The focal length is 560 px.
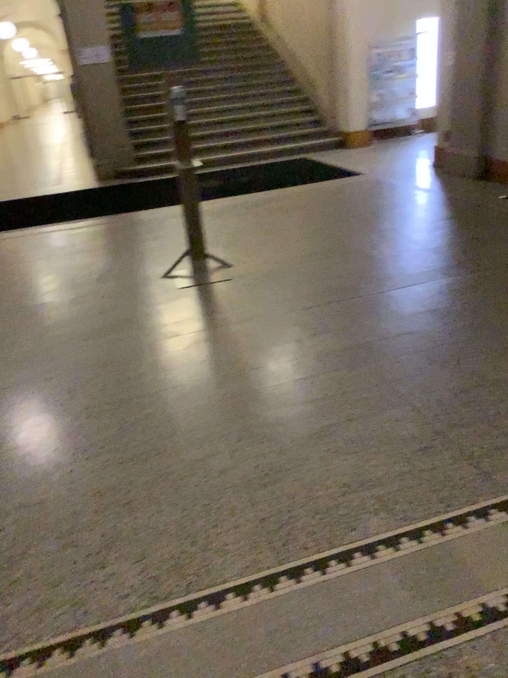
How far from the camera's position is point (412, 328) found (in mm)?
3045

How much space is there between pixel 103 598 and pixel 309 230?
3840 millimetres

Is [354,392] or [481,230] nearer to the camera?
[354,392]

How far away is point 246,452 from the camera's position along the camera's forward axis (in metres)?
2.22

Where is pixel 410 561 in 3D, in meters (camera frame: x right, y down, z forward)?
(0.47, 0.68, 1.66)

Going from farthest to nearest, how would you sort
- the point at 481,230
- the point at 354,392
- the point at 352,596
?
the point at 481,230 > the point at 354,392 > the point at 352,596

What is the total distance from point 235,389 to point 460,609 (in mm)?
1400

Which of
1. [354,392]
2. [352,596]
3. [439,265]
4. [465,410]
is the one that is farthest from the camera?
[439,265]

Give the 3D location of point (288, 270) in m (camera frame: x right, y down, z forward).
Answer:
(0.26, -0.45, 4.09)

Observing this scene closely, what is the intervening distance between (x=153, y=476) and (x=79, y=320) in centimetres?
178

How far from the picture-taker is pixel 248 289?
12.6ft

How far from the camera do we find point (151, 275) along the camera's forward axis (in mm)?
4285

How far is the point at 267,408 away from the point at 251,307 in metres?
1.15

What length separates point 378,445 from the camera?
7.14 ft

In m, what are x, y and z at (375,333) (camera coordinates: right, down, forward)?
(0.66, 0.01, 3.03)

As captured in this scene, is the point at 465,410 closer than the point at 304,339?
Yes

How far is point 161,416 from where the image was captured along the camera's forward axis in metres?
2.51

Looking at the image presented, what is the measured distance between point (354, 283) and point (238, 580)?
2.46 m

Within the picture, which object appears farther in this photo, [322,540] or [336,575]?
[322,540]

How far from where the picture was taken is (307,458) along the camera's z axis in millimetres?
2148

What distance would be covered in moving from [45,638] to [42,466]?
2.69 feet

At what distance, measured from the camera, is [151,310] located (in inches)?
144

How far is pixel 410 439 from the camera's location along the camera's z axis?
2.19m
